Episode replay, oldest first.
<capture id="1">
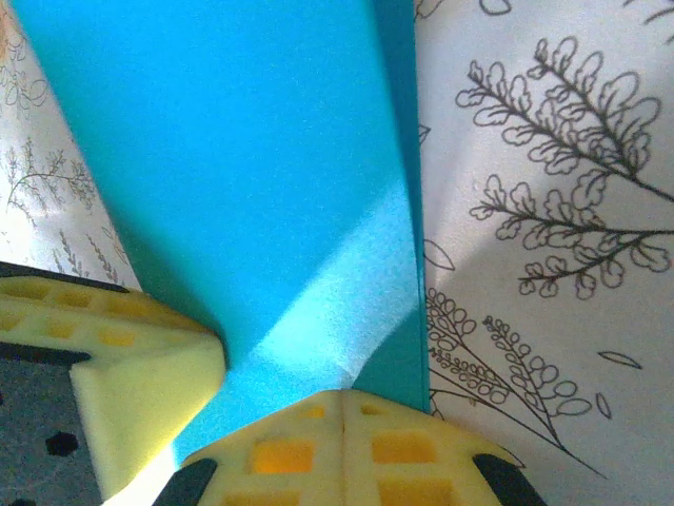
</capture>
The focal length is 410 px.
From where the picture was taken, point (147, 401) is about 9.5 cm away.
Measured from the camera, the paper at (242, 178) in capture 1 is 9.2 cm away.
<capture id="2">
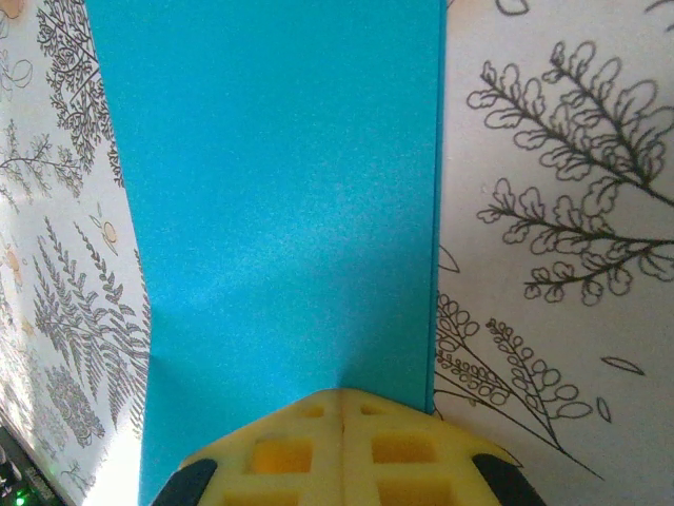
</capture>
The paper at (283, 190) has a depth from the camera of 8.4 cm.
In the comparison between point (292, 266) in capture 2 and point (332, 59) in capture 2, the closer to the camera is point (332, 59) in capture 2.
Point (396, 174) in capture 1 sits 6.8 cm from the camera.
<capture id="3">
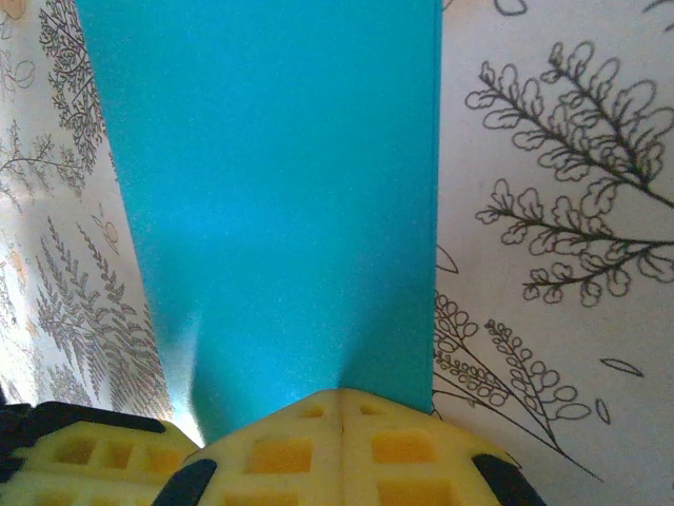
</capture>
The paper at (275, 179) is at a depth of 8.4 cm.
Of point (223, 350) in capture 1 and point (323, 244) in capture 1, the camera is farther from point (223, 350) in capture 1.
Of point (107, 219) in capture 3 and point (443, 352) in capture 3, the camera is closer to point (443, 352) in capture 3.
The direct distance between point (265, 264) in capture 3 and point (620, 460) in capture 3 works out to 7.3 cm.
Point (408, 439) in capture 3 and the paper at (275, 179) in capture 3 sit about 5.5 cm from each other.
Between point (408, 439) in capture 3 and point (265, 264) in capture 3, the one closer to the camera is point (408, 439) in capture 3.
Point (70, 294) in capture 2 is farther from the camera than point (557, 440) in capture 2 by 11.3 cm.
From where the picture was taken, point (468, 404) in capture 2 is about 7.4 cm away.
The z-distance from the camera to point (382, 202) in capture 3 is 7.1 cm.
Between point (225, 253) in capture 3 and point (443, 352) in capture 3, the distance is 5.8 cm.
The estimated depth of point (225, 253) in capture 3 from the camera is 10.2 cm.
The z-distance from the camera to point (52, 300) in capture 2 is 19.6 cm.
